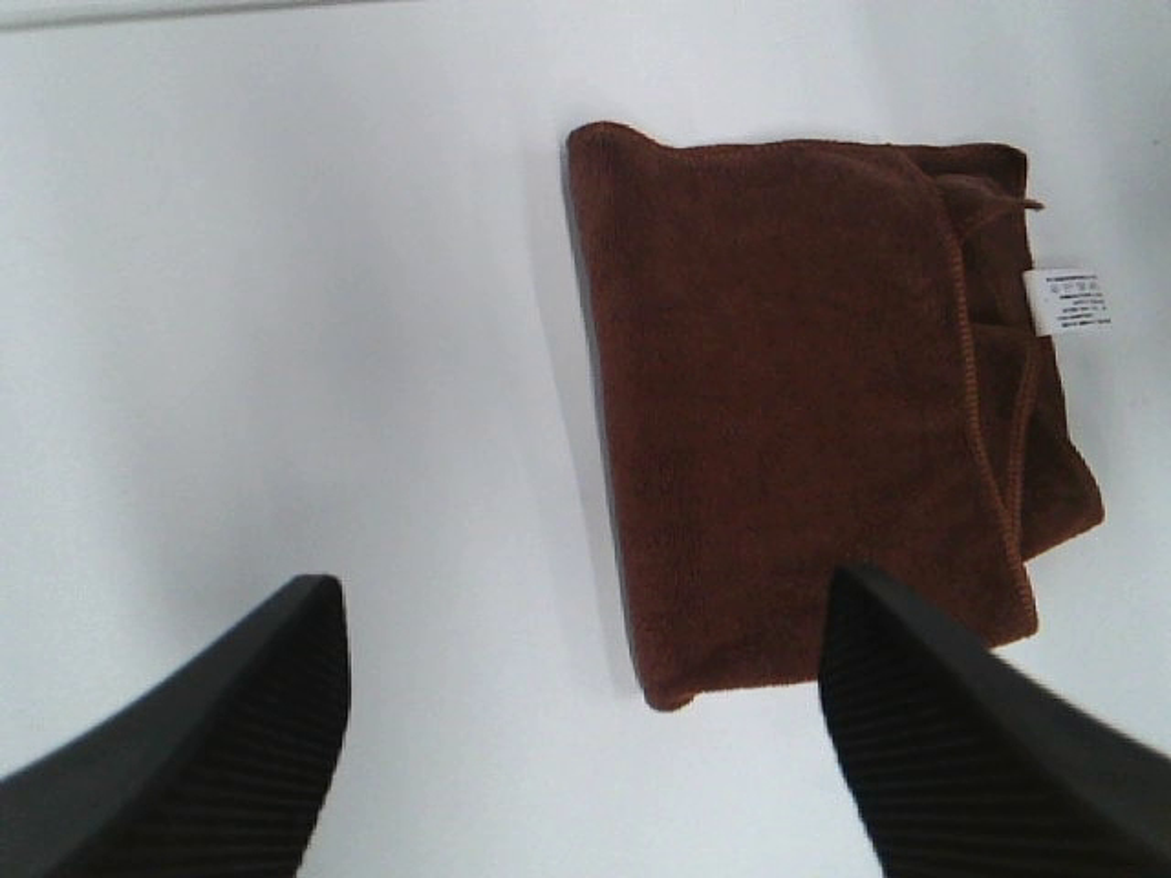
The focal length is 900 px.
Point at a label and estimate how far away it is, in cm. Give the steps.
Position in the image: (1067, 300)
Opposite edges: (1064, 270), (1070, 332)
Apparent size = √((1070 − 1064)² + (332 − 270)²) = 62 px
Real size ≈ 2.4 cm
Distance from the camera = focal length × real size / apparent size = 900 × 2.4 / 62 = 34.8 cm
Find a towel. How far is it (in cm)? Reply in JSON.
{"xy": [827, 374], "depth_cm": 31.2}
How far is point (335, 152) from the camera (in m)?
0.28
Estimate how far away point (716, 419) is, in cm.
29.8
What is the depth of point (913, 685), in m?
0.09
